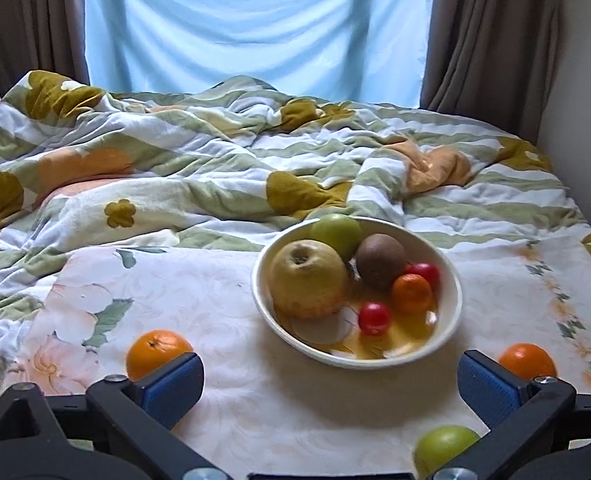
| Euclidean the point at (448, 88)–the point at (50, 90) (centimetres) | 128 |
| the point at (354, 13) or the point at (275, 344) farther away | point at (354, 13) |
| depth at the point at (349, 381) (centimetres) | 34 |
